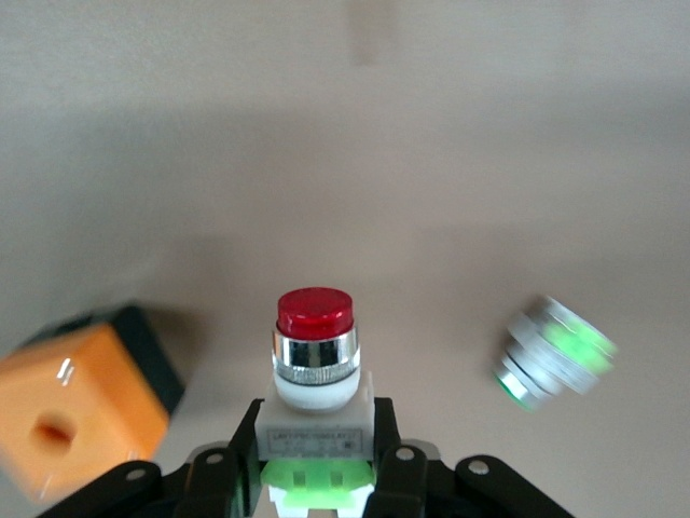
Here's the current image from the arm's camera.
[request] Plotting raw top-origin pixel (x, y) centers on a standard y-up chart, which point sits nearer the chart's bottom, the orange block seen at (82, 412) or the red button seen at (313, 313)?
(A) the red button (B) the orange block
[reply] A
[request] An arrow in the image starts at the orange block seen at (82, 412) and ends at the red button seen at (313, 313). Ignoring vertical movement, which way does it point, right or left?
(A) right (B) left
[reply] A
